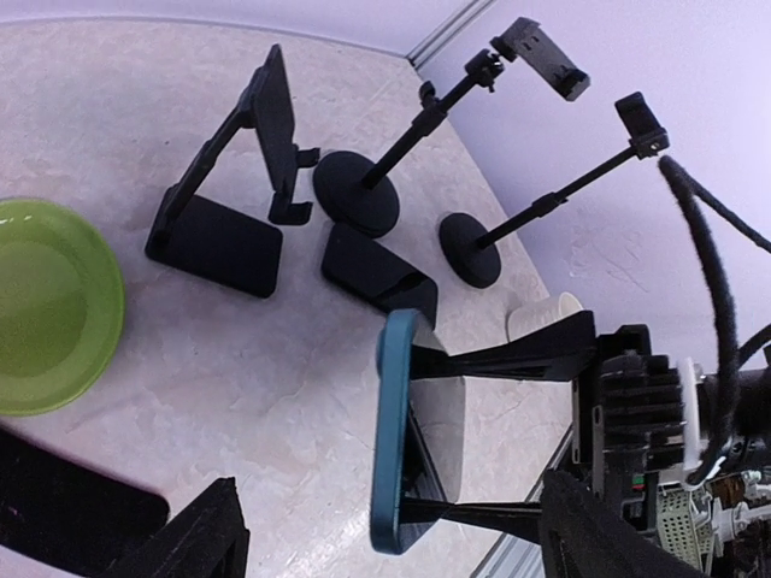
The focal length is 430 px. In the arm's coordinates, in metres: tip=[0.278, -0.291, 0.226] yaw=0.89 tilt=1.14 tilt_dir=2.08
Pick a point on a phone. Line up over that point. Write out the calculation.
Phone: at (392, 447)
Spot straight below the gripper: (379, 501)
Offset right in the picture: about 0.003 m
Offset up in the picture: about 0.014 m
Picture right, in the arm's axes = (cos(yaw), sin(yaw)) = (cos(0.89), sin(0.89)) = (0.629, 0.777)
Picture up, in the arm's axes = (-sin(yaw), cos(yaw)) = (-0.777, 0.629)
Move = offset right * picture right + offset up * picture up = 0.003 * (0.629, 0.777) + 0.014 * (-0.777, 0.629) = (-0.009, 0.011) m
Target = tip + move = (0.278, -0.291) + (-0.009, 0.011) = (0.269, -0.280) m
Distance to move = sqrt((-0.009)^2 + 0.011^2) = 0.014 m
Lined up already (within 0.02 m)? 0.014 < 0.02, so yes
